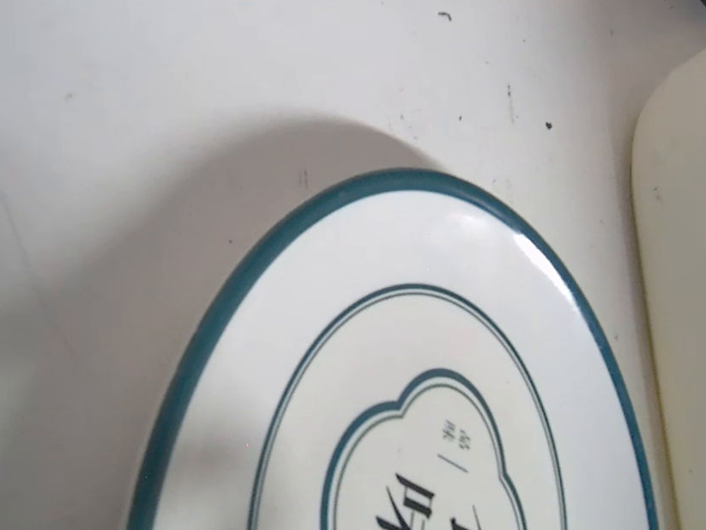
**Pick the farther one: pixel (585,415) or pixel (431,271).
[a] pixel (585,415)
[b] pixel (431,271)**
a

**Pick the farther one: pixel (346,352) or pixel (455,214).
[a] pixel (346,352)
[b] pixel (455,214)**
b

**what depth is pixel (515,277) at
[a] 10.9 centimeters
[b] 17.7 centimeters**
b

